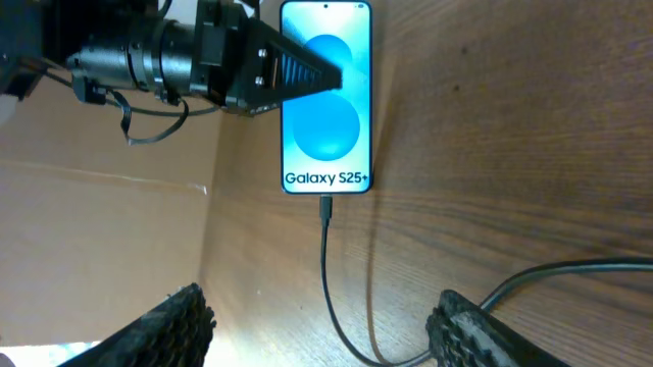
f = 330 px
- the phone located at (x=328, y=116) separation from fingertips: 197 mm
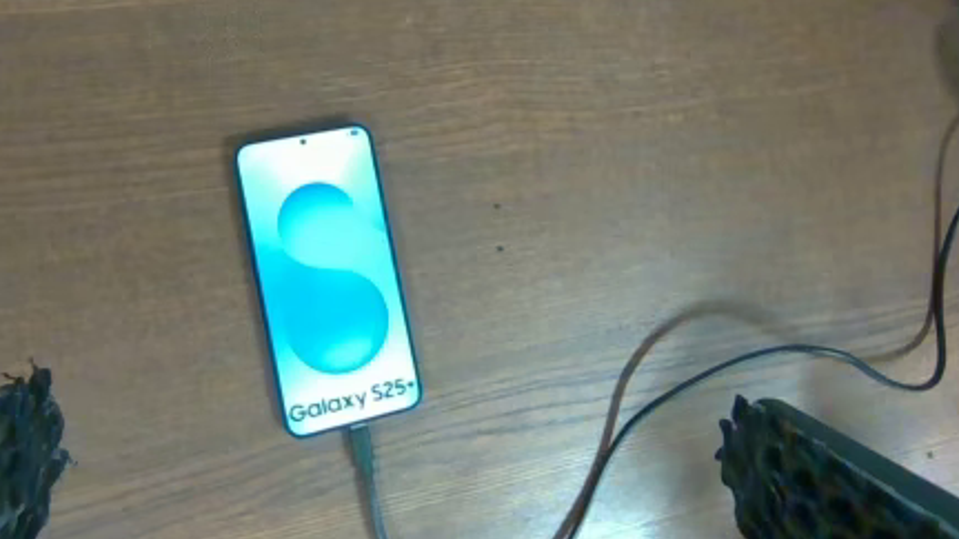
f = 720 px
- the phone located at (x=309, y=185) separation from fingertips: 296 mm
